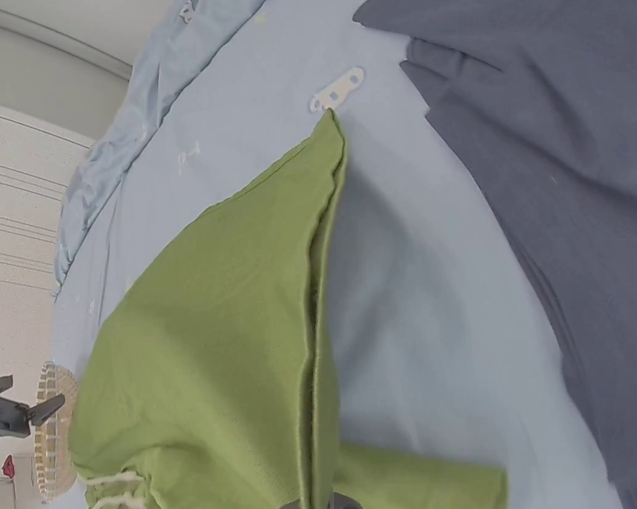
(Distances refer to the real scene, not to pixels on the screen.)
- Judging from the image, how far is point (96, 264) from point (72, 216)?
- Close to 0.352 meters.
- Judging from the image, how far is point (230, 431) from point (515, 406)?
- Close to 0.138 meters.
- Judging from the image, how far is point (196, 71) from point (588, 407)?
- Close to 0.632 meters.
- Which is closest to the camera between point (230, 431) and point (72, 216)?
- It looks like point (230, 431) is nearer.
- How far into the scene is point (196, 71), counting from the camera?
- Roughly 0.505 meters.
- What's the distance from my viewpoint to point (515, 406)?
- About 0.102 meters from the camera.
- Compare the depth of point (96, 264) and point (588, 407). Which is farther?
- Point (96, 264) is farther.
